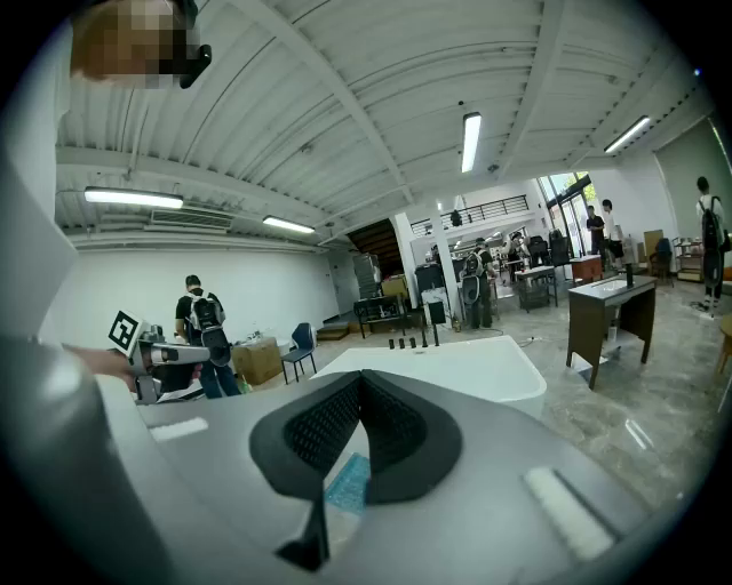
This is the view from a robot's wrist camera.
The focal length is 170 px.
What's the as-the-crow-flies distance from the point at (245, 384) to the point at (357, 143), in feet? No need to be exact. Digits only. 12
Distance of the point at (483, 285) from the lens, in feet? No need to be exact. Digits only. 8
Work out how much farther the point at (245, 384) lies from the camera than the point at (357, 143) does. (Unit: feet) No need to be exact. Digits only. 1
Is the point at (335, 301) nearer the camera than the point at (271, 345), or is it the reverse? point at (271, 345)
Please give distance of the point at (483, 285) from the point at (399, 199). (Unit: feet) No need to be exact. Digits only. 8
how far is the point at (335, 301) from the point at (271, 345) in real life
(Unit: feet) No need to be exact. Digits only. 11
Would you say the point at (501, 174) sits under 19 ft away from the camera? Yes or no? yes
